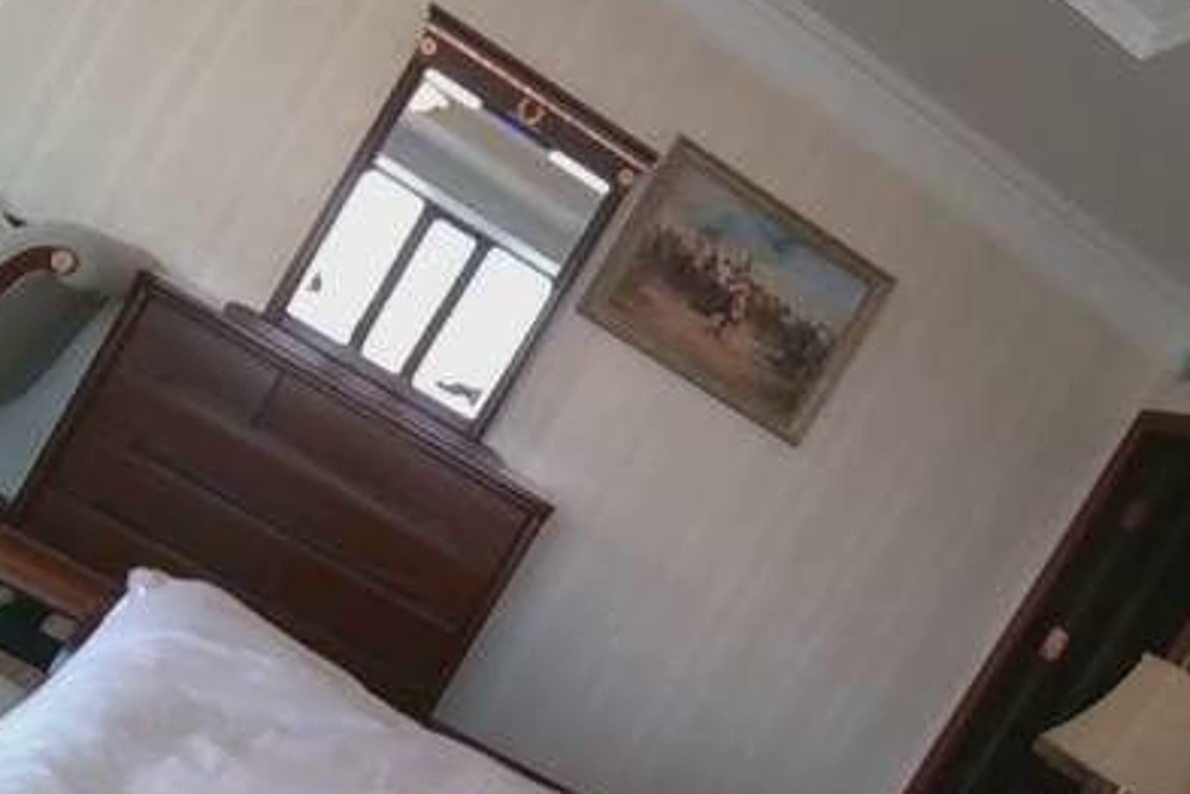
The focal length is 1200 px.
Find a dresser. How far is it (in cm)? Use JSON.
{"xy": [274, 495], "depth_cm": 295.3}
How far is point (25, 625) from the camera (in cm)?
264.8
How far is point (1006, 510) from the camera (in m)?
3.862
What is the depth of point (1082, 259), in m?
3.768
